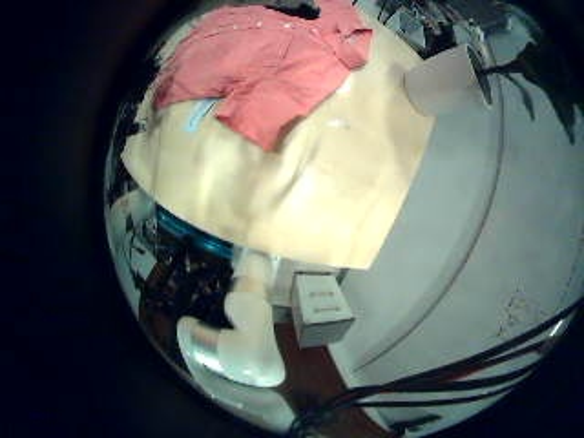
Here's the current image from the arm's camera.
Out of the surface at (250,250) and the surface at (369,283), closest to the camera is the surface at (250,250).
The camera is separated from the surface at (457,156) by 67.9cm.
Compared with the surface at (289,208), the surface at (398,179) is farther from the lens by 10.2cm.
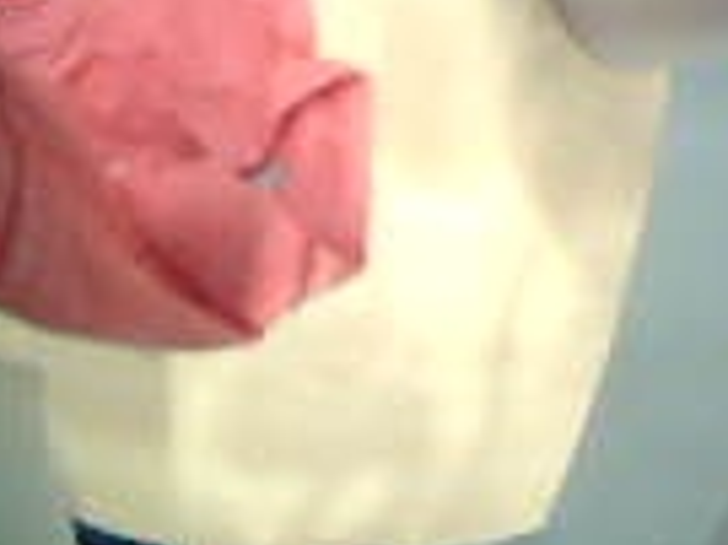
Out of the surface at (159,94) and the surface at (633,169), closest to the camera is the surface at (159,94).
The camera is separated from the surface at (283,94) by 21.0cm.
